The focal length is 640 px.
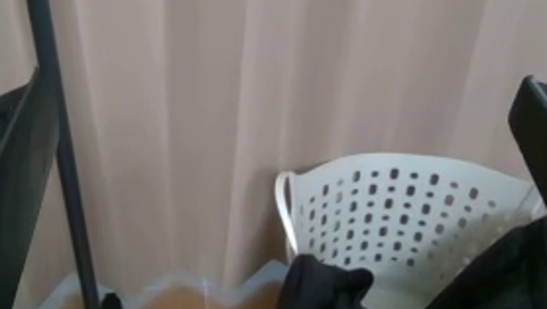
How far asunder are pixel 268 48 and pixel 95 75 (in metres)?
0.254

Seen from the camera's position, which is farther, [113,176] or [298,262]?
[113,176]

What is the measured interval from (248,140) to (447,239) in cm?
43.4

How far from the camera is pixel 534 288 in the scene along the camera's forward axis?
87.6 centimetres

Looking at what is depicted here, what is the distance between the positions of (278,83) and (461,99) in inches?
12.03

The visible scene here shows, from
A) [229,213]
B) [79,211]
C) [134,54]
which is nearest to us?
[79,211]

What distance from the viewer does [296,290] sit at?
890 mm

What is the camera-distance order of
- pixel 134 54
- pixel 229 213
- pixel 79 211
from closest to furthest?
pixel 79 211 → pixel 134 54 → pixel 229 213

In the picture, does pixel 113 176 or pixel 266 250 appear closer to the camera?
pixel 113 176

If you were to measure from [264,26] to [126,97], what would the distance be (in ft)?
0.786

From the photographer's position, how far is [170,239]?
1251 mm

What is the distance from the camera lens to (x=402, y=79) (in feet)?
3.391

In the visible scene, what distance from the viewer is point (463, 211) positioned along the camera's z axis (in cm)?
116.6

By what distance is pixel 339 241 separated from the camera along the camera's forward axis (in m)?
1.224

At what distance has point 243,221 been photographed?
1.175 metres

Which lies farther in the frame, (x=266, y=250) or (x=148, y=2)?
(x=266, y=250)

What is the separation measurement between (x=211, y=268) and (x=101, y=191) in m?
0.307

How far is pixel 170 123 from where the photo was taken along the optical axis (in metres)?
1.079

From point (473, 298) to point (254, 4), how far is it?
51.9 cm

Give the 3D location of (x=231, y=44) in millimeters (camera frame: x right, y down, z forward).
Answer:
(-61, -159, 925)

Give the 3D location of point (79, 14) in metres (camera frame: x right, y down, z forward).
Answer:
(-0.257, -0.186, 0.838)

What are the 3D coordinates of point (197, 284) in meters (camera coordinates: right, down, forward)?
(-0.152, 0.260, 1.299)

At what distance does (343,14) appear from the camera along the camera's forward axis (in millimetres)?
933
